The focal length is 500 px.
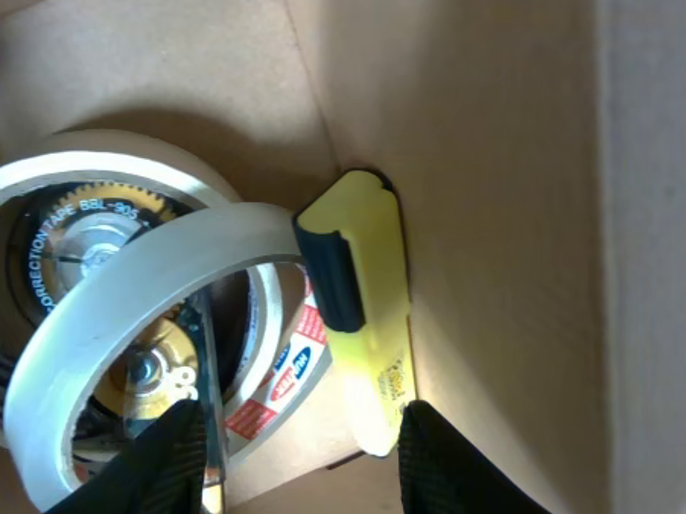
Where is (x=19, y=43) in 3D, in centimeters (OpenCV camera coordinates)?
(-7.6, -5.0, 10.8)

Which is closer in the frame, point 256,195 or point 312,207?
point 312,207

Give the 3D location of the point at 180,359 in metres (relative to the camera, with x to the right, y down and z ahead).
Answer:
(-0.042, 0.026, 0.123)

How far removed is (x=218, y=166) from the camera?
13.6cm

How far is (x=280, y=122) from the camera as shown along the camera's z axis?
136 mm

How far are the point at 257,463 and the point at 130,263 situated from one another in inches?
4.93

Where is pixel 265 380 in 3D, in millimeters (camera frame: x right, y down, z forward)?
(-24, 38, 149)

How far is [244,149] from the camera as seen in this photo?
13.6cm

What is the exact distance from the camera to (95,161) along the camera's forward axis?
102mm

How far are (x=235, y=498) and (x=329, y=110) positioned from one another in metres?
0.153

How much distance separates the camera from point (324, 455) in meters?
0.198

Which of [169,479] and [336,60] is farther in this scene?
[336,60]

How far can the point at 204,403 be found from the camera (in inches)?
4.97

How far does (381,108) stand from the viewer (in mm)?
102

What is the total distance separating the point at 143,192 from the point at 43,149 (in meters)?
0.023

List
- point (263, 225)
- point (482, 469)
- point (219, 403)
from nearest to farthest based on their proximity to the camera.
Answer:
1. point (482, 469)
2. point (263, 225)
3. point (219, 403)

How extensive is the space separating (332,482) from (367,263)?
121mm

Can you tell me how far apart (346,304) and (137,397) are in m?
0.059

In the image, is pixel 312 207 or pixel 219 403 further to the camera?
pixel 219 403

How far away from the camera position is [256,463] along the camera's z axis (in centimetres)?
18.9

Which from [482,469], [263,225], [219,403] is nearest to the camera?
[482,469]

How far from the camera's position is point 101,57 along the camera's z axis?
11.5 cm
